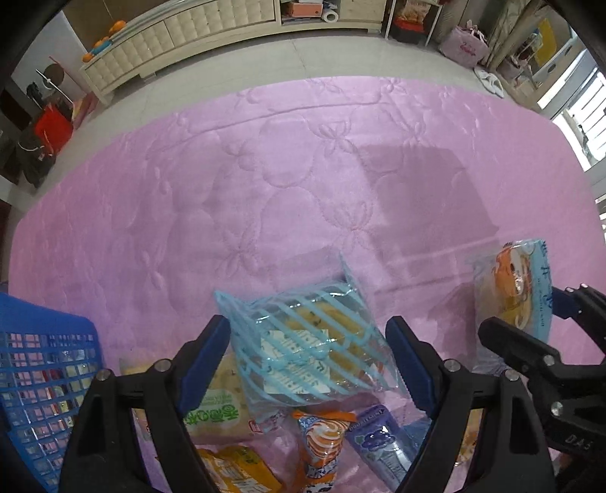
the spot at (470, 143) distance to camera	15.4 cm
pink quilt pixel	(303, 182)
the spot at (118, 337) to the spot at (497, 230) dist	29.8 cm
